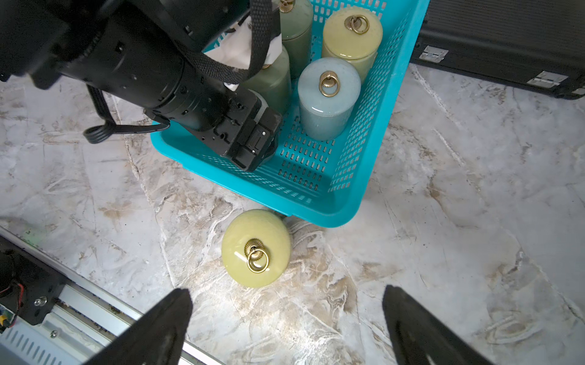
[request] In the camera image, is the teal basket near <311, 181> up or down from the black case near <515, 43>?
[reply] down
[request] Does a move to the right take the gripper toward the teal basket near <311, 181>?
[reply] yep
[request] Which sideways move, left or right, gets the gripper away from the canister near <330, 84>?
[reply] left
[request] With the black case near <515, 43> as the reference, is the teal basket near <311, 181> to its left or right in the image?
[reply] left
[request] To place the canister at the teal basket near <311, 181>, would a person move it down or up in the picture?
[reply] down
